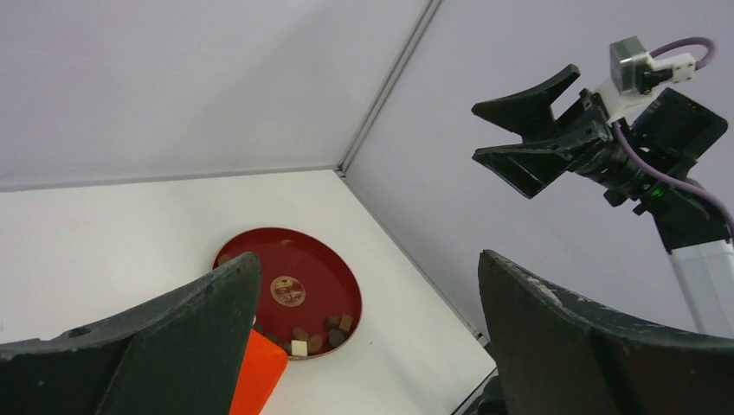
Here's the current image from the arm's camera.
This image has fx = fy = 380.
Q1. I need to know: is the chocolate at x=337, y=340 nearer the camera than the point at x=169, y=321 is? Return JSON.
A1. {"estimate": false}

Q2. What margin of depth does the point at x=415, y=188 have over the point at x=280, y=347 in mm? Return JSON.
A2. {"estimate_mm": 461}

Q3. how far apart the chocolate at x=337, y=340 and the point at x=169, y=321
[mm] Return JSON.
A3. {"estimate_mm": 631}

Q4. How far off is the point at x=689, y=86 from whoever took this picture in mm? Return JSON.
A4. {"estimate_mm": 654}

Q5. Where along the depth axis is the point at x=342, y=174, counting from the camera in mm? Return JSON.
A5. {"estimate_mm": 1214}

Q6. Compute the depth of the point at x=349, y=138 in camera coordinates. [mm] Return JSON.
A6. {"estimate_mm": 1164}

